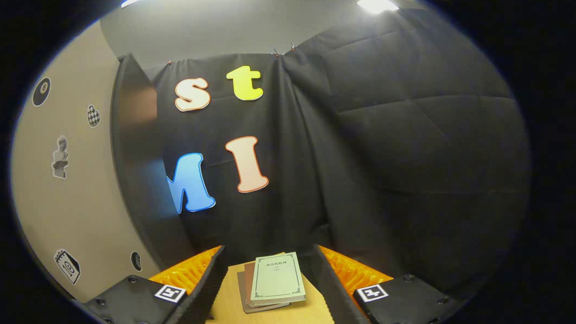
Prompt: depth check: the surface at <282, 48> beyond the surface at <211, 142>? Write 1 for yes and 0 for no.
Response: 1

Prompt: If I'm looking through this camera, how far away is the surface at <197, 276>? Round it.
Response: 0.08m

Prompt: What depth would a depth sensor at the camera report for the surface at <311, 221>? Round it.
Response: 0.84m

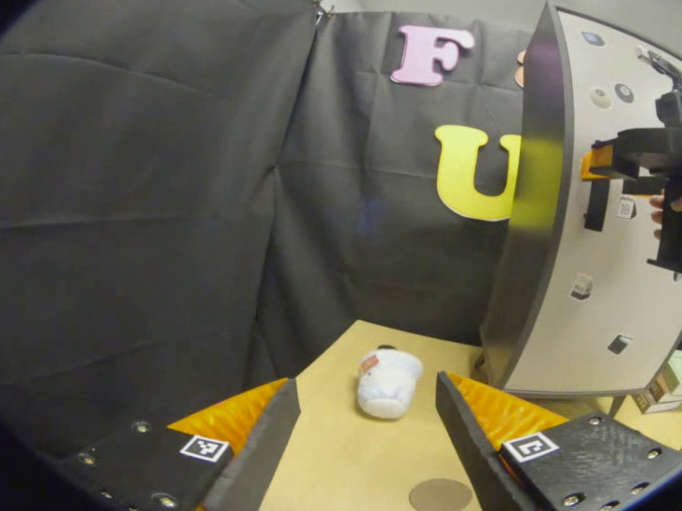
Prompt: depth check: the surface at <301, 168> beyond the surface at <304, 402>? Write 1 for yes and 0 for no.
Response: 1

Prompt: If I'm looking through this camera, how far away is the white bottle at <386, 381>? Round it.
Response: 0.52m

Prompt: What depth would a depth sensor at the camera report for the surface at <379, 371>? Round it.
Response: 0.55m

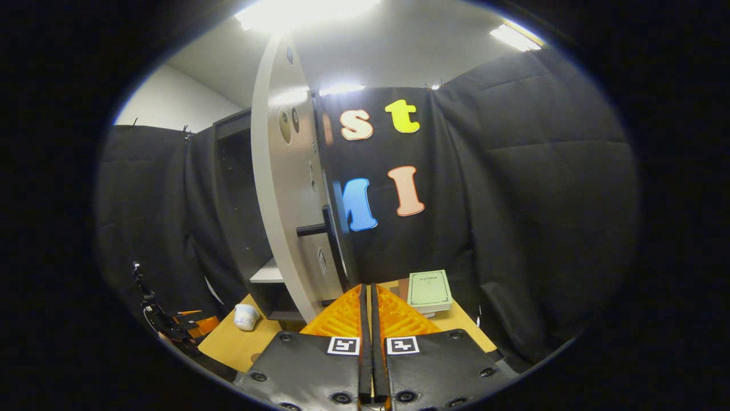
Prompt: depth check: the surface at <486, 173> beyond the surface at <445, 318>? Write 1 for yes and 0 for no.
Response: 1

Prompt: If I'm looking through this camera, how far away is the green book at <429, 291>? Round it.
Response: 0.61m

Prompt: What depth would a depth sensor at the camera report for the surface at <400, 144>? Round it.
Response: 1.04m

